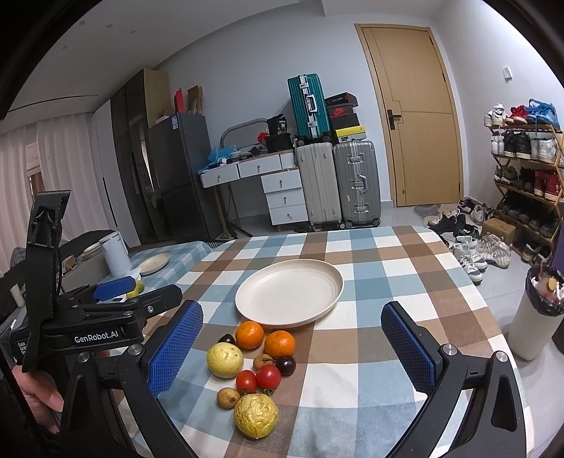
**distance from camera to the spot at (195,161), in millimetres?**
About 1971 millimetres

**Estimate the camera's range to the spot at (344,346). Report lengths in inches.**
About 10.5 inches

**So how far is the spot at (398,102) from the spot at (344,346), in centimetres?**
About 242.6 centimetres

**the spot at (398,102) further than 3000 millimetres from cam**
No

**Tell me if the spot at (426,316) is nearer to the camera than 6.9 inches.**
No

